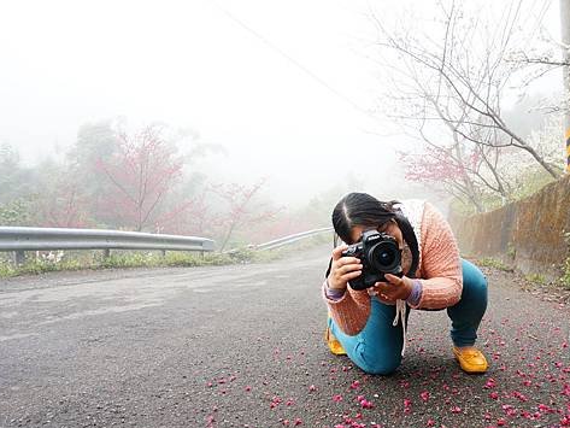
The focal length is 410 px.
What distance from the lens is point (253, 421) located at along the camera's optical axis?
1576 millimetres

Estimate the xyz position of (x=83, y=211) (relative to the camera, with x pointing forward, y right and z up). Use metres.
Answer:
(15.02, -7.14, 0.08)

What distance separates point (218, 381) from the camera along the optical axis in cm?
200

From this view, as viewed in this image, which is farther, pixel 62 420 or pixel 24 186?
pixel 24 186

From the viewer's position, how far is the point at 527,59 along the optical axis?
19.0 ft

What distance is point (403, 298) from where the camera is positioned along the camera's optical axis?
1680mm

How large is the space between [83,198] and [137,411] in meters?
15.6

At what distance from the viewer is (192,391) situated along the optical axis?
74.0 inches

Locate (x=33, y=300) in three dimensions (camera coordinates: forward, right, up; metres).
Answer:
(3.92, -2.33, -0.81)

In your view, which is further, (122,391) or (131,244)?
(131,244)

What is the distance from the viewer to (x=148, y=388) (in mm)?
1904

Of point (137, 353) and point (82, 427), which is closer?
point (82, 427)

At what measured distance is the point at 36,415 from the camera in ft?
5.32

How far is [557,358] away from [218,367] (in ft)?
5.99

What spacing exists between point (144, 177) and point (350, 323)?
13.4 metres

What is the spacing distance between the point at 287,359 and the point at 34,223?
13686 mm

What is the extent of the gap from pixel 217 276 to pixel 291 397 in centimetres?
473

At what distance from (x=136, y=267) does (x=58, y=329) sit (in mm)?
4532

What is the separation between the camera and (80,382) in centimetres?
196

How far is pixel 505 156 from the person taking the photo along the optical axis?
14.6 m

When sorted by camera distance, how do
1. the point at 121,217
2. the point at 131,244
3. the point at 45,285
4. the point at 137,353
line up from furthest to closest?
the point at 121,217 → the point at 131,244 → the point at 45,285 → the point at 137,353

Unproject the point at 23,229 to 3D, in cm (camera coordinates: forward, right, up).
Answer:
(571, -351, -21)

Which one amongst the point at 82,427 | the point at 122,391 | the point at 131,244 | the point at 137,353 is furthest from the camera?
the point at 131,244
